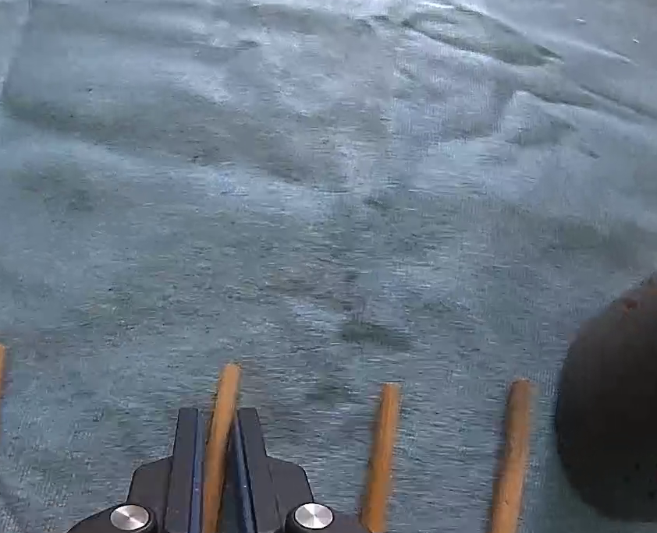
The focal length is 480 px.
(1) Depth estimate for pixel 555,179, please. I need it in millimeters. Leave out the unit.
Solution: 175
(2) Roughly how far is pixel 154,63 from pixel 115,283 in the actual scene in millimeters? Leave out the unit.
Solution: 100
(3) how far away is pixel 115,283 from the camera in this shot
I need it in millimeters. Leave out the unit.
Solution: 135
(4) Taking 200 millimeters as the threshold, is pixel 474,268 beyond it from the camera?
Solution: no
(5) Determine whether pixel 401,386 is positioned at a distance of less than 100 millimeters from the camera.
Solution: no
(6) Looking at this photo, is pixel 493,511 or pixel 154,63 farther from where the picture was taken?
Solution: pixel 154,63
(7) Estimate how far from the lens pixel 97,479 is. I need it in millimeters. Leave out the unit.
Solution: 111
